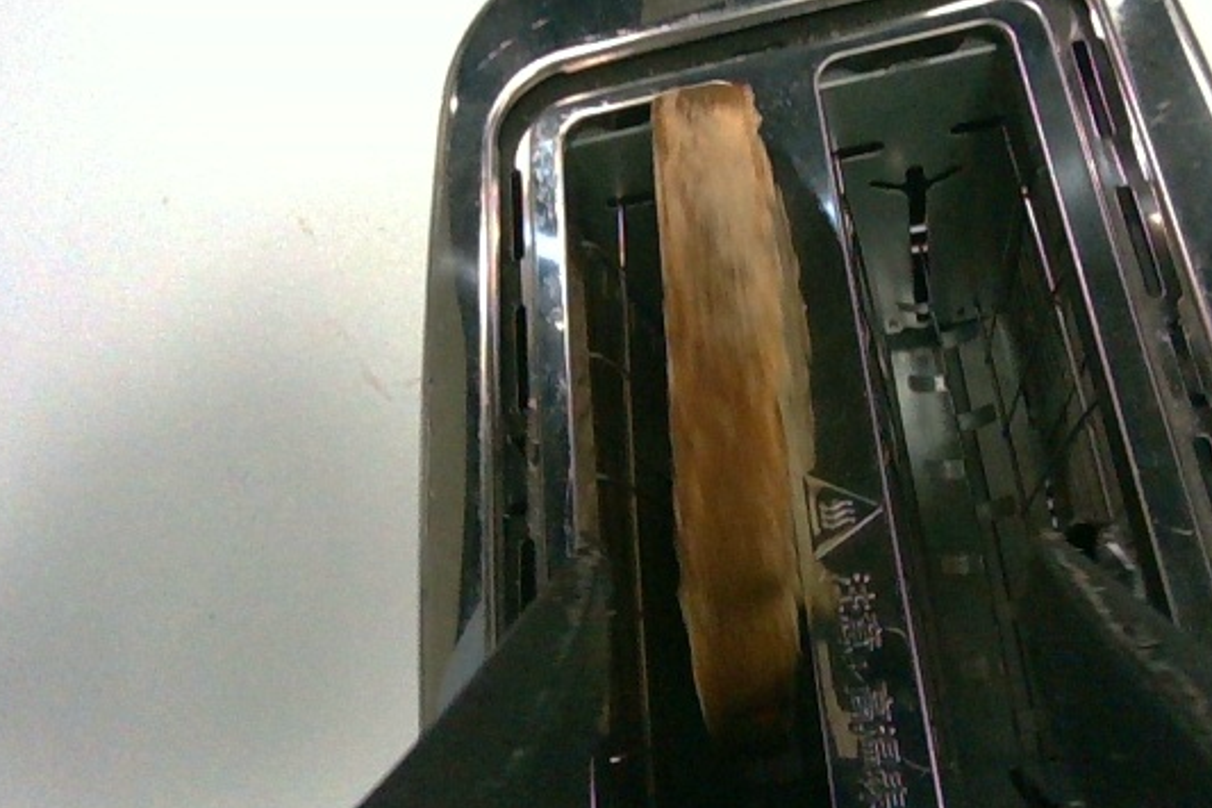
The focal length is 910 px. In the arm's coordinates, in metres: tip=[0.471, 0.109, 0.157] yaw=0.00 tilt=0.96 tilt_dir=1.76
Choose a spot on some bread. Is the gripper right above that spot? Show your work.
Bread: at (731, 456)
Going straight down, the gripper lands at: (828, 612)
Error right in the image ≈ -0.009 m
Error up in the image ≈ 0.018 m
Image right, in the arm's axes = (cos(yaw), sin(yaw)) = (cos(0.00), sin(0.00)) = (1.000, 0.000)
Image up, in the arm's axes = (-sin(yaw), cos(yaw)) = (0.000, 1.000)
Move = error right × image right + error up × image up = -0.009 × (1.000, 0.000) + 0.018 × (0.000, 1.000) = (-0.009, 0.018) m
Target = tip + move = (0.471, 0.109) + (-0.009, 0.018) = (0.462, 0.127) m
Distance to move = √((-0.009)² + 0.018²) = 0.02012 m
Lined up (within 0.02 m)? 0.02012 ≥ 0.02, so no
